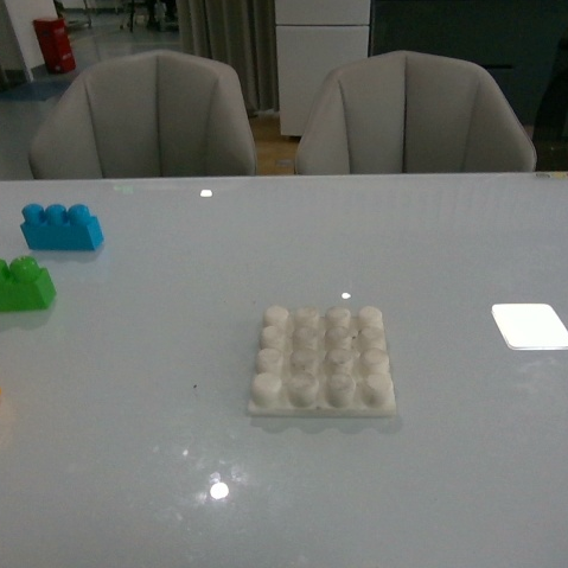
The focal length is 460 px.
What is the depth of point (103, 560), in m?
0.31
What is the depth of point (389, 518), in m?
0.33
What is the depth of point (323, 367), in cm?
42.2
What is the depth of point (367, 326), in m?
0.46
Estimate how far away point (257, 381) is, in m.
0.41
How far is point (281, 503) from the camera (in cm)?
34.2
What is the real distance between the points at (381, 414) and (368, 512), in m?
0.08
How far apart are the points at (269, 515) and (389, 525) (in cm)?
8.6
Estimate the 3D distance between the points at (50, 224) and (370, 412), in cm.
48.1
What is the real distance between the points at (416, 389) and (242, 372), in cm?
16.6
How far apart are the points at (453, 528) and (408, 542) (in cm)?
3.7
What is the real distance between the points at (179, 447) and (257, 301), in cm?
20.5
